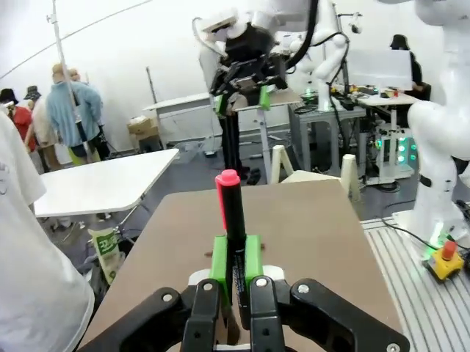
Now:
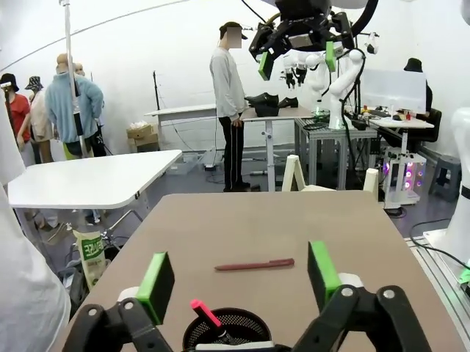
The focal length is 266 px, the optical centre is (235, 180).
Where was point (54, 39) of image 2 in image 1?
[45, 46]
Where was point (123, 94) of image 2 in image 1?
[120, 91]
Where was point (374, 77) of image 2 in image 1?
[360, 57]
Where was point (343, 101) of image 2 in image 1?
[329, 84]
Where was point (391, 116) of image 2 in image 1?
[378, 94]
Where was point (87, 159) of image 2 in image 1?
[93, 164]
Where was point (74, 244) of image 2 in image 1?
[89, 241]
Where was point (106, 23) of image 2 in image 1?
[95, 24]
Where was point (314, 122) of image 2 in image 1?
[305, 104]
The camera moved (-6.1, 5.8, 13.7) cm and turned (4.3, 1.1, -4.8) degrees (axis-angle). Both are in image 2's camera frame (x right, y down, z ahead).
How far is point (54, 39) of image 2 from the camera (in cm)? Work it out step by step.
Same point in image 1: (45, 46)
Lens distortion: too large to triangulate
Estimated depth ≈ 364.0 cm
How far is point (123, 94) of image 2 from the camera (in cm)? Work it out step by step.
Same point in image 1: (120, 91)
Lens distortion: too large to triangulate
Estimated depth ≈ 395.6 cm
